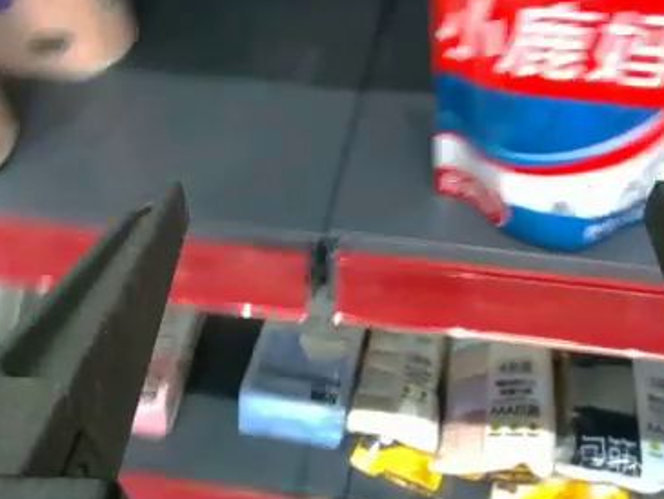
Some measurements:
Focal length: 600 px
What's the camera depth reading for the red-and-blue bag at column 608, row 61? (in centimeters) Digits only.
23.3
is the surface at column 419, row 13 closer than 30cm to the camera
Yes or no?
no
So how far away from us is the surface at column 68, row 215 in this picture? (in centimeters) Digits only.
32.3
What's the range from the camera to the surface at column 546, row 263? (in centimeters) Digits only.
27.8
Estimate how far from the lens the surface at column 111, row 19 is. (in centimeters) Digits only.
40.4
